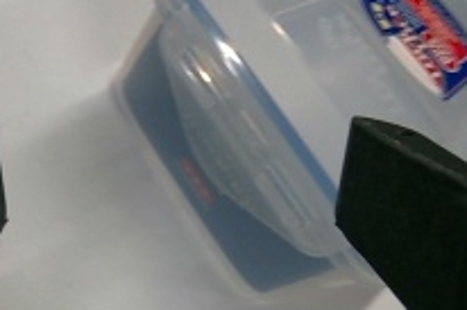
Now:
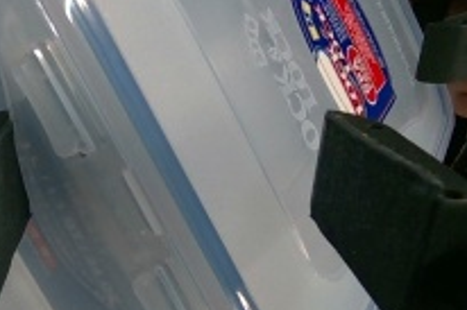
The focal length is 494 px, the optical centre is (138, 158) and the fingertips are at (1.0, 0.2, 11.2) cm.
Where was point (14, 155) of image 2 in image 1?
[179, 124]
